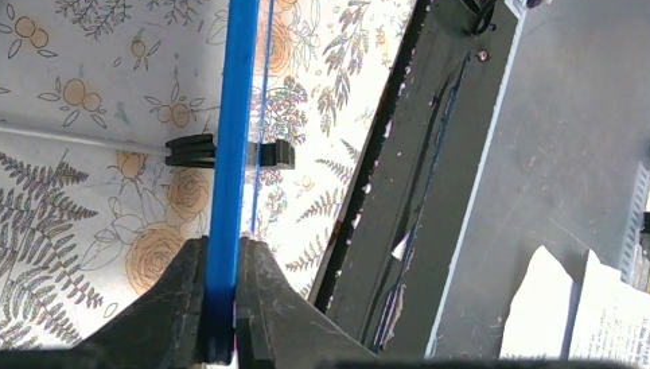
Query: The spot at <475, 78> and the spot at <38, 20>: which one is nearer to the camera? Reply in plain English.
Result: The spot at <38, 20> is closest.
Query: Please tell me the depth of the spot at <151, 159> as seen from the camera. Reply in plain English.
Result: Close to 0.294 m.
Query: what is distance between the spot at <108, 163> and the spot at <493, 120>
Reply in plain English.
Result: Estimated: 0.369 m.
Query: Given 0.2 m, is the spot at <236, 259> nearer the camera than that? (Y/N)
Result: Y
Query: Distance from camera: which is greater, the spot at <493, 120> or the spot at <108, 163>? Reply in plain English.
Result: I'd go with the spot at <493, 120>.
